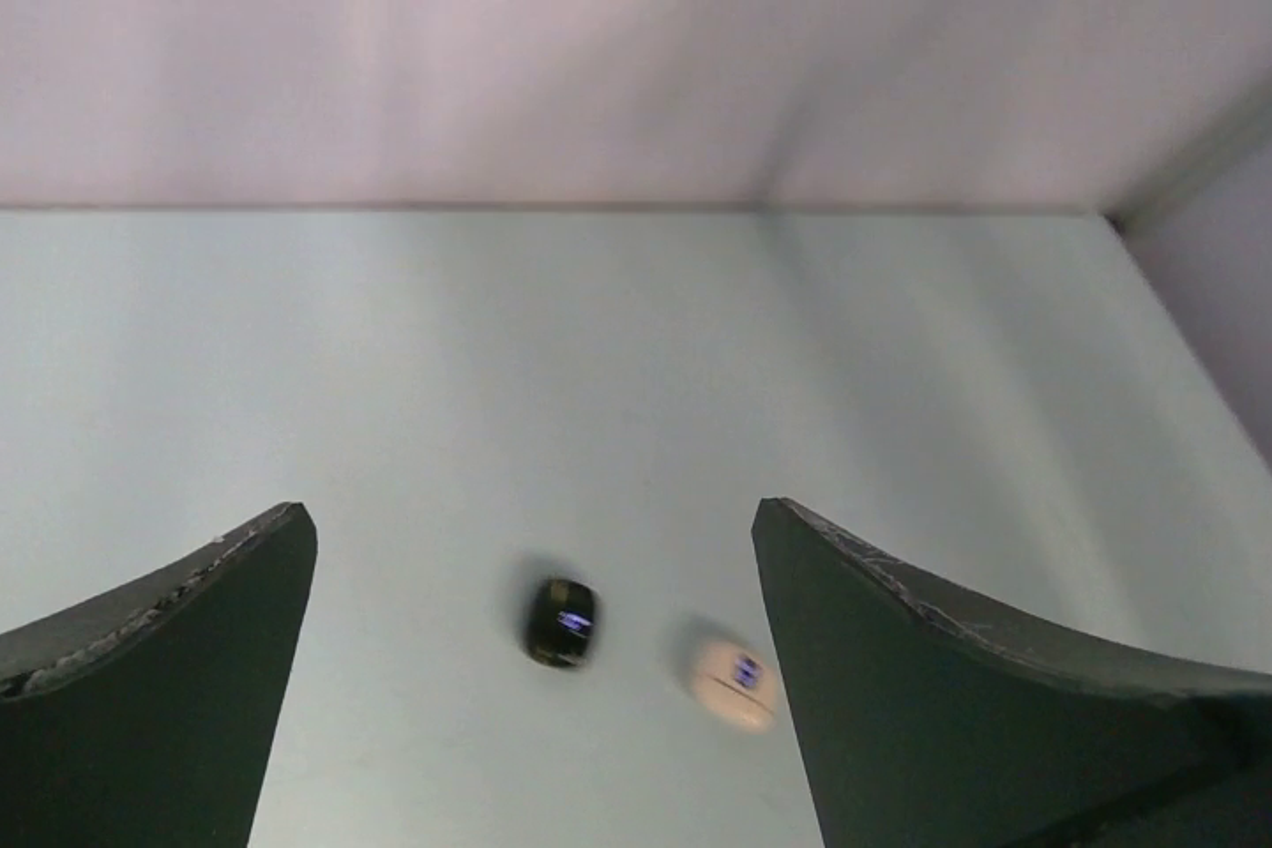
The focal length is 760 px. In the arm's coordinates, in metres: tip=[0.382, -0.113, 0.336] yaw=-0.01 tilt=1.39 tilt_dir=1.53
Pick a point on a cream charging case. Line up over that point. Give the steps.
Cream charging case: at (732, 675)
Going straight down, the gripper lands at: (437, 742)
Offset right in the picture ≈ 0.182 m
Offset up in the picture ≈ 0.042 m
Picture right, in the arm's axes = (cos(yaw), sin(yaw)) = (cos(-0.01), sin(-0.01)) = (1.000, -0.010)
Picture up, in the arm's axes = (-sin(yaw), cos(yaw)) = (0.010, 1.000)
Move = offset right × picture right + offset up × picture up = 0.182 × (1.000, -0.010) + 0.042 × (0.010, 1.000) = (0.182, 0.040) m
New position = tip + move = (0.382, -0.113) + (0.182, 0.040) = (0.564, -0.073) m
Length of the move = √(0.182² + 0.040²) = 0.186 m
Lined up before moving (within 0.02 m)? 0.186 ≥ 0.02, so no
